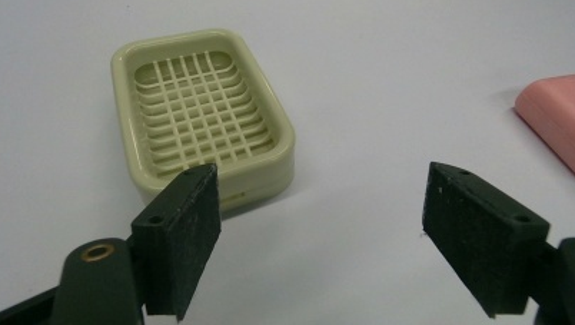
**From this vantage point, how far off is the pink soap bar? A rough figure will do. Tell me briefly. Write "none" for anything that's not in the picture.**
20 cm.

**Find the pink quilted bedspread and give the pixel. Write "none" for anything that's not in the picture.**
none

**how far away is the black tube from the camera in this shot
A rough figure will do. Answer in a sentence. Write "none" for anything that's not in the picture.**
none

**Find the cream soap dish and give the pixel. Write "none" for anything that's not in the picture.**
(203, 118)

